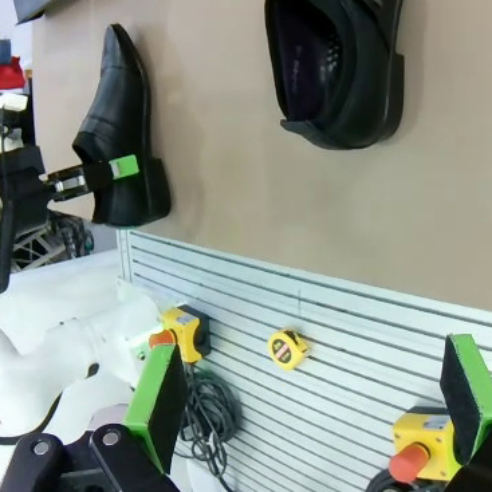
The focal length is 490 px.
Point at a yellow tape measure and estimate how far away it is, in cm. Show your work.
Location: (286, 347)
Opposite edges: (272, 334), (299, 361)
Span in the image = √((299 − 272)² + (361 − 334)²) = 38 px
Real span ≈ 5.7 cm
Depth = focal length × real span / span in the image = 490 × 5.7 / 38 = 73.5 cm
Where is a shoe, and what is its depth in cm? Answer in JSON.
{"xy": [334, 0], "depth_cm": 31.4}
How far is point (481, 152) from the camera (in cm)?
35.3
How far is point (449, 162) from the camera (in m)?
0.372
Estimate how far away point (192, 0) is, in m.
0.529
